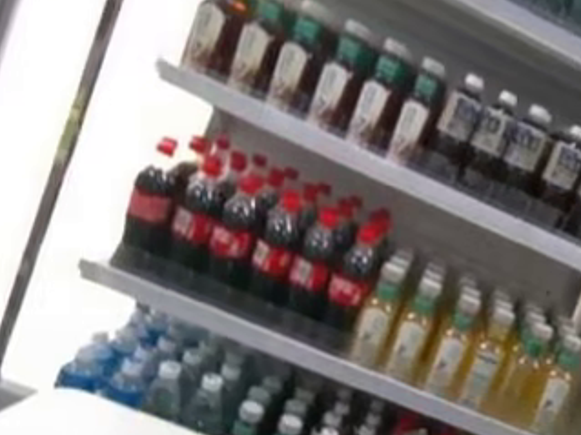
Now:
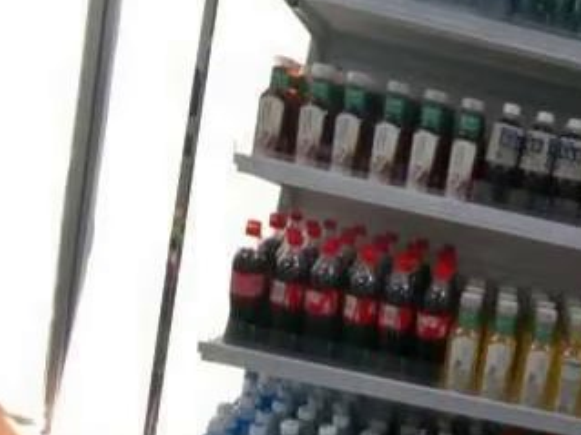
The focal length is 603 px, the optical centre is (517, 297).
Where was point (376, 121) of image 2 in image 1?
[326, 59]
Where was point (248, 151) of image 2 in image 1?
[175, 61]
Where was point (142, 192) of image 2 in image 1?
[57, 81]
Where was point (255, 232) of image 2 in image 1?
[168, 150]
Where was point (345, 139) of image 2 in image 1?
[287, 71]
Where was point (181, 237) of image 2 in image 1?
[75, 134]
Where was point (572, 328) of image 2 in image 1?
[494, 321]
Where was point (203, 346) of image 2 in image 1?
[85, 264]
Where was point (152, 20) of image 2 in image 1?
out of view
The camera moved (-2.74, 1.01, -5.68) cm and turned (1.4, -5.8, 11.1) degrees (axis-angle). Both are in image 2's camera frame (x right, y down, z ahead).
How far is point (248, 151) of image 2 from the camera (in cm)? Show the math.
Match in image 1: (175, 61)
Lens distortion: small
With the camera's turn undone = (175, 61) rotated by (-1.4, 5.8, -11.1) degrees = (219, 150)
Parallax in x = 219 - 248 = -29 px
Pixels from centre = 219 - 517 = -298 px
Depth = (focal length · move right - pixels from centre · move ahead) / parallax = (603 · (-2.74) - (-298) · (-5.68)) / (-29) = (-1652.22 - 1692.64) / (-29) = -3344.86 / (-29) = 115.3 cm
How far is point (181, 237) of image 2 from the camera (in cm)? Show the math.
Match in image 1: (75, 134)
Lens distortion: too large to triangulate
Depth by eye ≈ 101.8 cm
